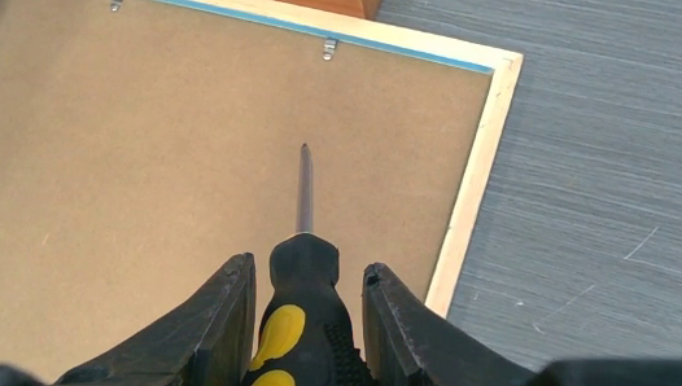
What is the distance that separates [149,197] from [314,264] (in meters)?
0.272

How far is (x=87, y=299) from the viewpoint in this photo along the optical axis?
375 millimetres

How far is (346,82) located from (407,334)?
1.018 feet

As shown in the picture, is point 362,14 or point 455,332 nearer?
point 455,332

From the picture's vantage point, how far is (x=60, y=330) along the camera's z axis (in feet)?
1.222

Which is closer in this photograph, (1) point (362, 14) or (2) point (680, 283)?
(2) point (680, 283)

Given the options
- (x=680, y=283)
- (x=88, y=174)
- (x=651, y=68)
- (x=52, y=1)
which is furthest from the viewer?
(x=52, y=1)

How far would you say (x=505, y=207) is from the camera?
0.360 metres

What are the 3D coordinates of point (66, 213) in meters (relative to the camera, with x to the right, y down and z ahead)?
(-0.197, 0.014, 0.393)

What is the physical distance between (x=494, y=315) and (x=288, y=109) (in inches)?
7.52

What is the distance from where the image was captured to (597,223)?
350 millimetres

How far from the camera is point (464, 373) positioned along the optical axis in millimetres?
76

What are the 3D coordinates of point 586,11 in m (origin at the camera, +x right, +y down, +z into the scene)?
(0.165, -0.122, 0.385)

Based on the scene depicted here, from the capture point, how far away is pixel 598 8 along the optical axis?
38.4cm

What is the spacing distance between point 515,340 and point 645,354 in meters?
0.073

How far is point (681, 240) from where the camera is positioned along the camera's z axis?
34.0 cm

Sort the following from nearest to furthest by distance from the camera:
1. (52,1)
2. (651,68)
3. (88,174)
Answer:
(651,68) < (88,174) < (52,1)

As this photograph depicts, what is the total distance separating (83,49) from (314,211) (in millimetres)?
226

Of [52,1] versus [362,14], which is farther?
[52,1]

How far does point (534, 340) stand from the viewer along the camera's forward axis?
338 mm

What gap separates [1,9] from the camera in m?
0.447

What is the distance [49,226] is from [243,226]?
14.5 cm

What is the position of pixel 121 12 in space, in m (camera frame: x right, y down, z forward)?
(-0.170, -0.140, 0.429)
